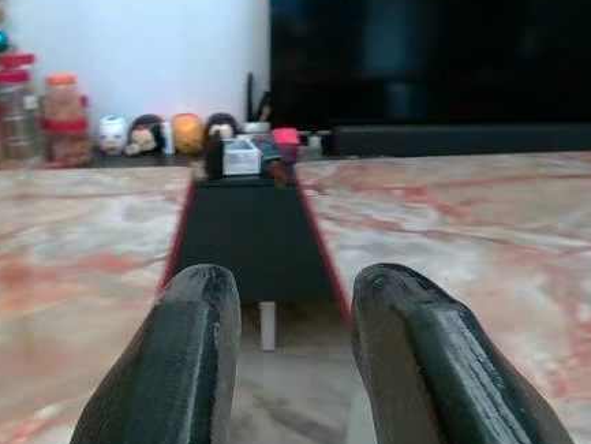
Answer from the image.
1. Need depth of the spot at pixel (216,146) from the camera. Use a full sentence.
Measured from the camera, the spot at pixel (216,146) is 1.325 m away.
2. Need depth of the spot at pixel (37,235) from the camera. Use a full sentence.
Measured from the camera, the spot at pixel (37,235) is 0.570 m away.
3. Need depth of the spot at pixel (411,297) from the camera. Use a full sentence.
Measured from the camera, the spot at pixel (411,297) is 0.083 m away.
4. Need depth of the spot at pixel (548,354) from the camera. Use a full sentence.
Measured from the camera, the spot at pixel (548,354) is 0.365 m away.
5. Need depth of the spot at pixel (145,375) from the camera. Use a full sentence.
Measured from the camera, the spot at pixel (145,375) is 0.063 m away.
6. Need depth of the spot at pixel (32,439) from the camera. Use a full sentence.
Measured from the camera, the spot at pixel (32,439) is 0.285 m away.
